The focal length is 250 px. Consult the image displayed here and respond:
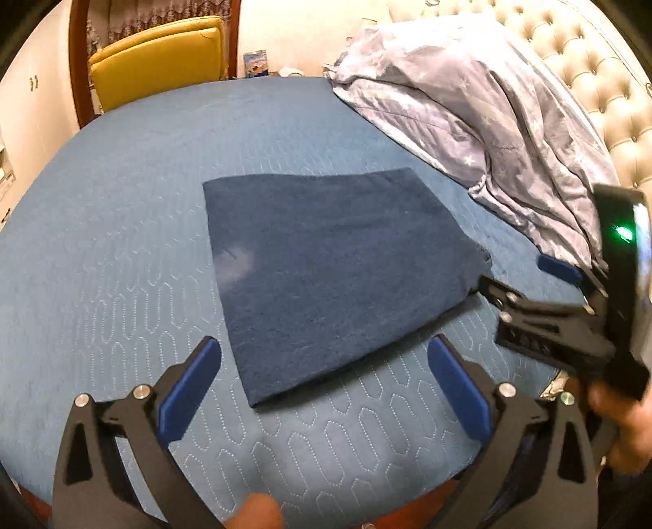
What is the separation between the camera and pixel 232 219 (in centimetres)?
30.6

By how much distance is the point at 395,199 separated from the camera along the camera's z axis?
38.3 centimetres

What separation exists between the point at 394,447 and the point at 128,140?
3.117ft

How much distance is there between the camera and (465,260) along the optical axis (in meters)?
0.316

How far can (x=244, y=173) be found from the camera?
425 mm

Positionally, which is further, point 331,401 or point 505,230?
point 505,230

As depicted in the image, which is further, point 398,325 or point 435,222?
point 435,222

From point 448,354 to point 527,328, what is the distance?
0.343 feet

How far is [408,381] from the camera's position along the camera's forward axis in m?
0.232

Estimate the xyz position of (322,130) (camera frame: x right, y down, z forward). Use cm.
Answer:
(-1.0, -37.1, 60.6)

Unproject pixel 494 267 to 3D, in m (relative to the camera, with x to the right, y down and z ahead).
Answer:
(0.286, -0.001, 0.361)

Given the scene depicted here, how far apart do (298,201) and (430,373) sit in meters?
0.278

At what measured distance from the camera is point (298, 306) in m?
0.258

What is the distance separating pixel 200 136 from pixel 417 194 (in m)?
0.547

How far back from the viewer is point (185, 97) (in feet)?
2.764

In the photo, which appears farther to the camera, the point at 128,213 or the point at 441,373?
the point at 128,213

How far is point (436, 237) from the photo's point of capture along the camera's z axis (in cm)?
33.4

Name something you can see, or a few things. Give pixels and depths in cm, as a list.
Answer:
- folded pants (334, 265): 29.3 cm
- blue bedspread (122, 204): 34.2 cm
- rumpled duvet (489, 122): 40.2 cm
